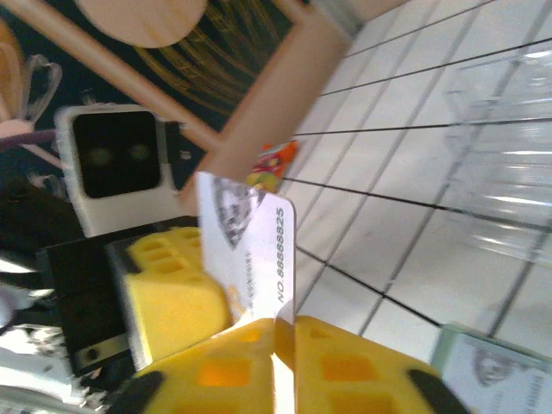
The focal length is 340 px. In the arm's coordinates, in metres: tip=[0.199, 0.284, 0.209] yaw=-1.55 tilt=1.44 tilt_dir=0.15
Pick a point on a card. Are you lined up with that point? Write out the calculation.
Card: pixel (250, 250)
Going straight down, the gripper lands: below the image
Offset right in the image ≈ 0.006 m
Offset up in the image ≈ 0.016 m
Image right, in the arm's axes = (cos(yaw), sin(yaw)) = (cos(-1.55), sin(-1.55)) = (0.021, -1.000)
Image up, in the arm's axes = (-sin(yaw), cos(yaw)) = (1.000, 0.021)
Move = offset right × image right + offset up × image up = 0.006 × (0.021, -1.000) + 0.016 × (1.000, 0.021) = (0.016, -0.006) m
Target = tip + move = (0.199, 0.284) + (0.016, -0.006) = (0.215, 0.278) m
Distance to move = √(0.016² + (-0.006)²) = 0.017 m
Lined up (within 0.02 m)? 0.017 < 0.02, so yes
